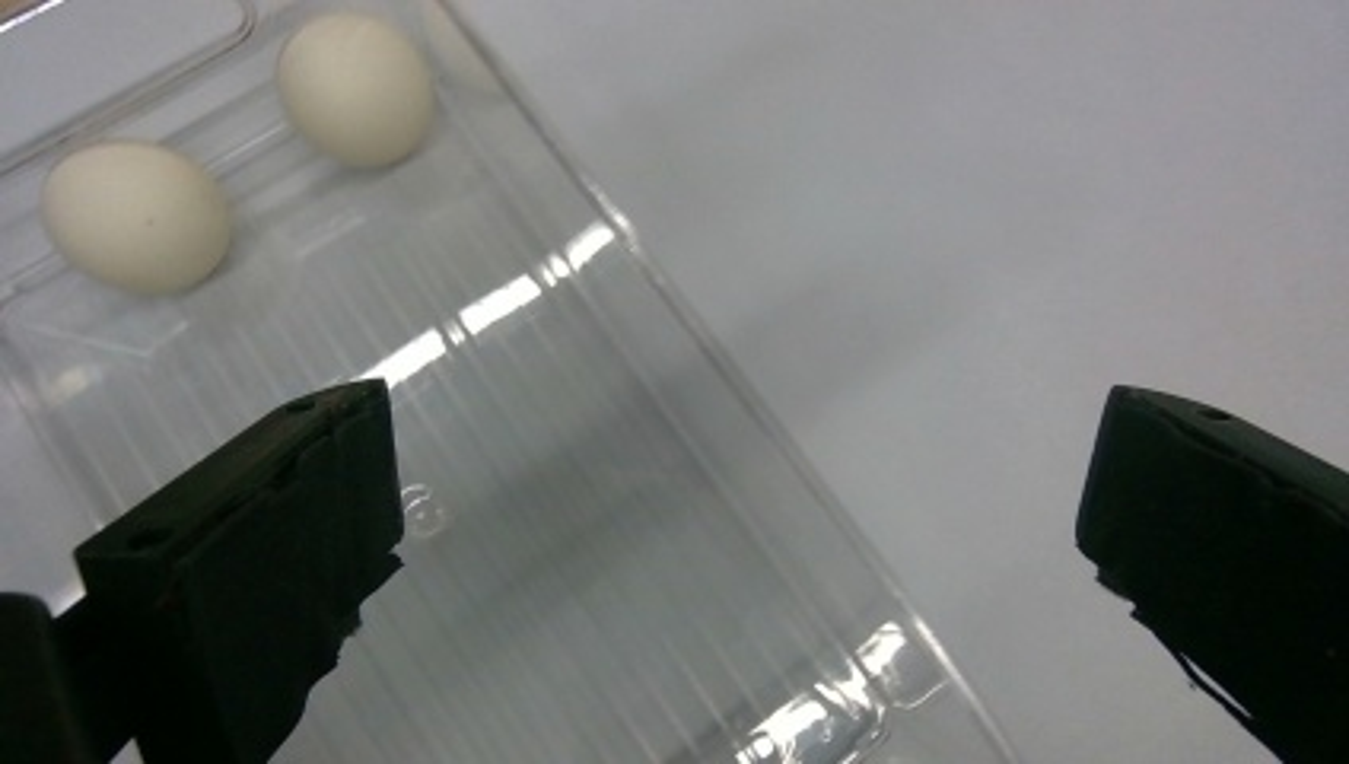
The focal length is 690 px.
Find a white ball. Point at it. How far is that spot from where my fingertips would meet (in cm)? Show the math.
Where the fingertips would meet: pixel (733, 428), depth: about 11.4 cm
White ball: pixel (354, 74), depth: about 17.8 cm
Forward = object depth - fingertip depth = 17.8 - 11.4 = 6.4 cm
Right of the fingertips: about -9.3 cm
Down from the fingertips: about -8.7 cm
Straight-line distance = sqrt(forward^2 + right^2 + down^2) = sqrt(6.4^2 + (-9.3)^2 + (-8.7)^2) = 14.3 cm
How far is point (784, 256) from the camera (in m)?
0.217
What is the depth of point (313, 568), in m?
0.071
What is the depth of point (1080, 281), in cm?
22.0
